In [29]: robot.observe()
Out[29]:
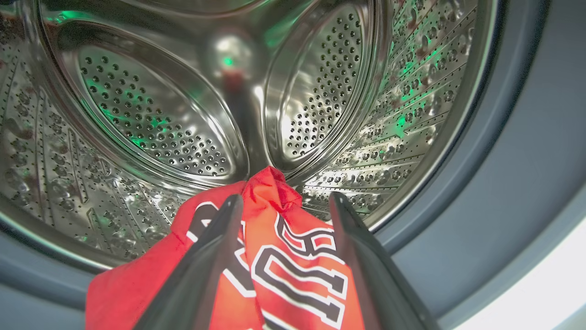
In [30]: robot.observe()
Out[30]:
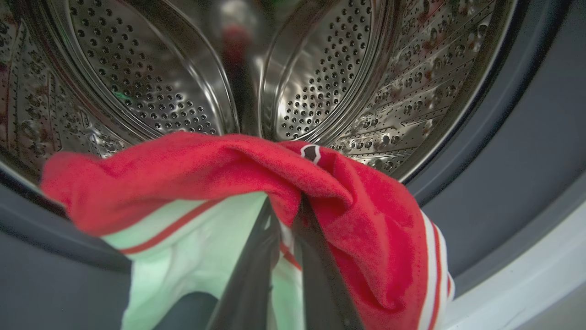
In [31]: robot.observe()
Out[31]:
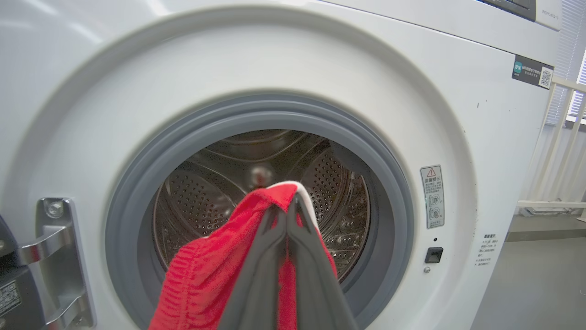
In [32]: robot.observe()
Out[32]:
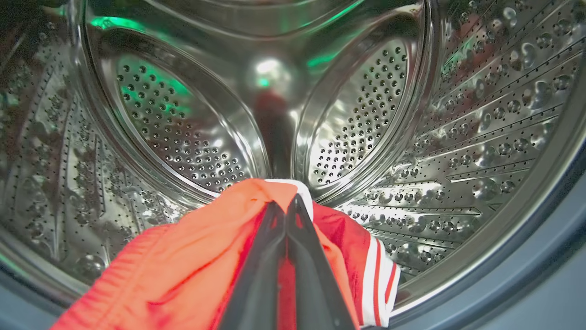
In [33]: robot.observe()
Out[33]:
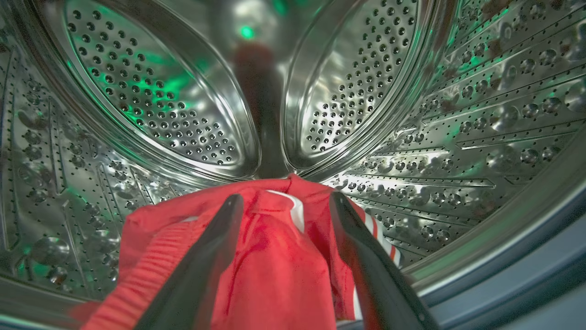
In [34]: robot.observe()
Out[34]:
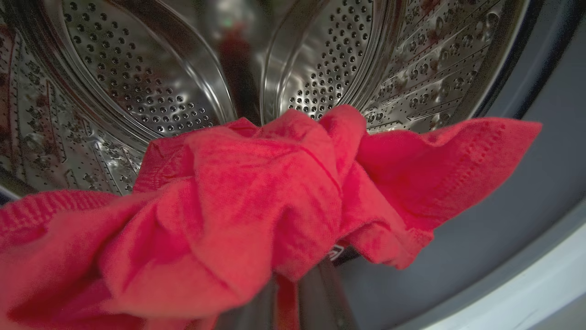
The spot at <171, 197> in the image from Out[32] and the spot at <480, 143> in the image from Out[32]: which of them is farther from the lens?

the spot at <171, 197> in the image from Out[32]

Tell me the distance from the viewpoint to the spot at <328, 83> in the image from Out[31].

19.4 cm

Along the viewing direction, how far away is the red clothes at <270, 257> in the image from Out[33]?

11.2 cm

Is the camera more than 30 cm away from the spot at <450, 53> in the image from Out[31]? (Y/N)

N

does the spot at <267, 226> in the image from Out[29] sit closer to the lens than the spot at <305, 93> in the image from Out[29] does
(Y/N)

Y

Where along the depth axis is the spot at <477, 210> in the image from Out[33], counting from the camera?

23.0 cm

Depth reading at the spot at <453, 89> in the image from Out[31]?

20.6 cm

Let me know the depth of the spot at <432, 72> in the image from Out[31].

19.9 cm

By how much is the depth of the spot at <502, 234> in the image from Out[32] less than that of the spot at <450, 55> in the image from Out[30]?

12.6 cm

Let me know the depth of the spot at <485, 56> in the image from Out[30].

15.3 cm

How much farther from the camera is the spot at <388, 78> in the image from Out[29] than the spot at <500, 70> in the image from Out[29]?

24.7 cm

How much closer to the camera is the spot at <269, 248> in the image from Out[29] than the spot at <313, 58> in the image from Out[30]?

24.0 cm

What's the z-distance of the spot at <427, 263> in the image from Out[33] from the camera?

16.0 cm

